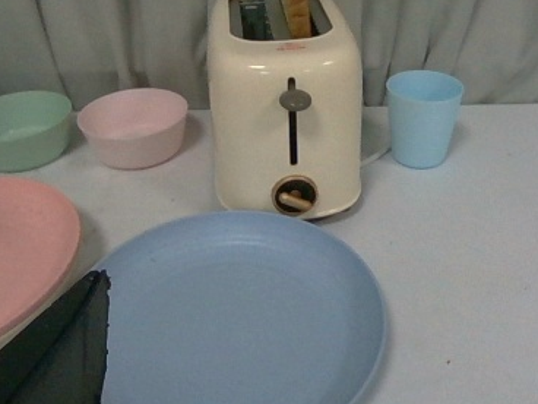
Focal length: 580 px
### What forward distance along the gripper's axis separates the fingertips from the blue plate at pixel (247, 315) in cm? Number only.
23.4

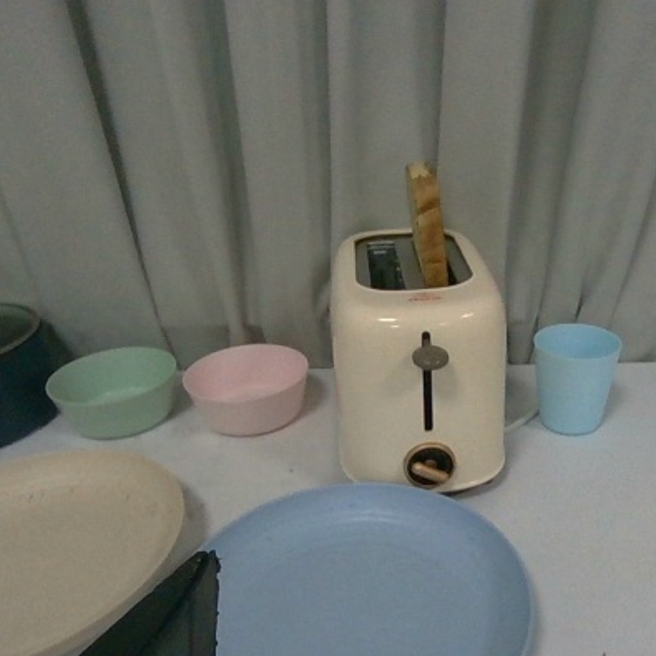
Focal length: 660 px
### What forward distance along the gripper's axis separates the fingertips from the toaster at pixel (419, 352) in cm? Number only.
33.3

